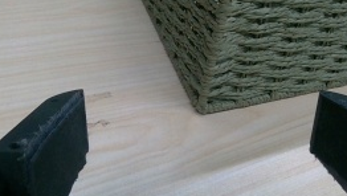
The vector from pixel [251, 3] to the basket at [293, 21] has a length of 1.5 inches.
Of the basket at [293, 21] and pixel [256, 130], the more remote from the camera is pixel [256, 130].
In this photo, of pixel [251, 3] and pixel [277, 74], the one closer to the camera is pixel [251, 3].
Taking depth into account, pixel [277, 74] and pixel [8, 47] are 9.2 inches apart.
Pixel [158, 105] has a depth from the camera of 8.9 inches.
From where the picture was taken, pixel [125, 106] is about 8.7 inches away.
